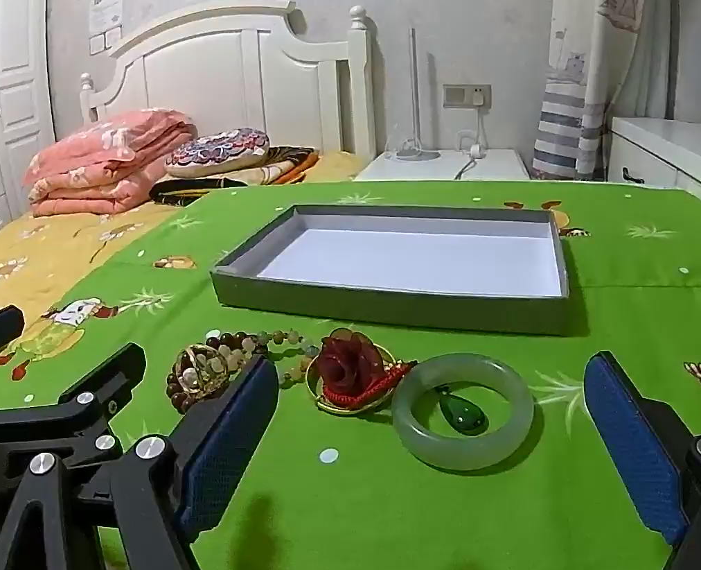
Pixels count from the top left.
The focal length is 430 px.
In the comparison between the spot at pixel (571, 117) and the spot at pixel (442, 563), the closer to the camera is the spot at pixel (442, 563).
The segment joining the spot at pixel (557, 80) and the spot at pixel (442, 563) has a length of 124.8 cm.
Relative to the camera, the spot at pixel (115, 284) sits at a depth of 44.2 cm.
